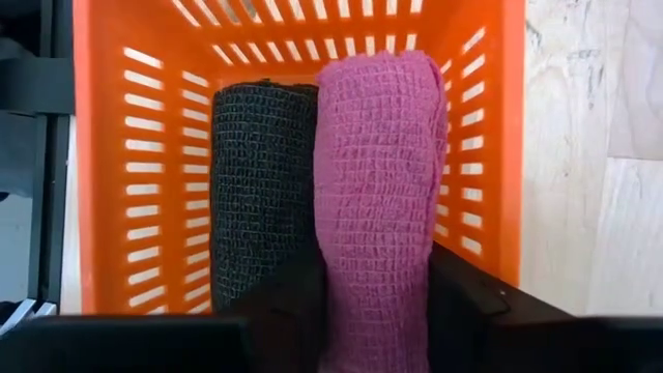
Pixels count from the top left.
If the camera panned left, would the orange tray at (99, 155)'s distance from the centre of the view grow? no
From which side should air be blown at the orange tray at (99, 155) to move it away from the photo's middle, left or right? right
